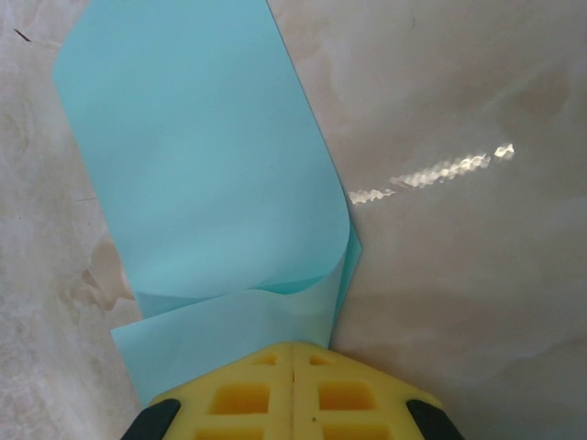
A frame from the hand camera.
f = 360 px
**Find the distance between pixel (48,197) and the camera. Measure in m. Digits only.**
0.163

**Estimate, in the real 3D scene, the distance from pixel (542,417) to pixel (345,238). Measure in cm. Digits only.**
4.8

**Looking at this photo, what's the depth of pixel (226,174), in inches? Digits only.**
3.7

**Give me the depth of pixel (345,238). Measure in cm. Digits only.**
7.8

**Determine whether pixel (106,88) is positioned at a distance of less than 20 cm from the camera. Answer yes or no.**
yes

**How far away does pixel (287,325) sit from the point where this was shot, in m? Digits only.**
0.089

